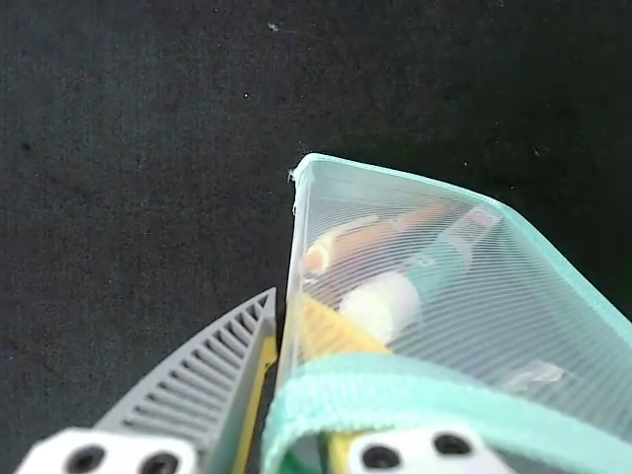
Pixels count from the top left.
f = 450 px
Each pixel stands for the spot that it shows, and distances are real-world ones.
Operator: Can you estimate how far the spot at pixel (496, 28) is from the spot at pixel (450, 30)? Tell me briefly.
Robot: Best guess: 1 inch.
Operator: Based on this photo, what's the distance between the spot at pixel (620, 108) and the spot at pixel (548, 76)? Tell me briefly.
Robot: approx 2 inches
Operator: Tell me how far into the scene the spot at pixel (267, 61) sits, measured from the camera. Answer in a sentence.
Robot: I'd say 10 inches.
